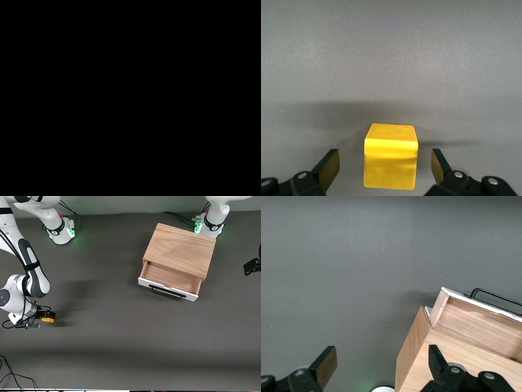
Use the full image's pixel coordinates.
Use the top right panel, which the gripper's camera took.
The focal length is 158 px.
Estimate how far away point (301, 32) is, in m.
0.18
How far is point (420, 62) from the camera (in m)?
0.18
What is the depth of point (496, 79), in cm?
18.2
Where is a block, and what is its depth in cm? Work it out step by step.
Pixel: (390, 161)
Opposite edges: (364, 154), (417, 158)
Apparent span = sqrt((417 - 364)^2 + (158 - 154)^2) = 53 px
Physical span: about 4.8 cm
Depth = focal length * physical span / apparent span = 158 * 4.8 / 53 = 14.3 cm
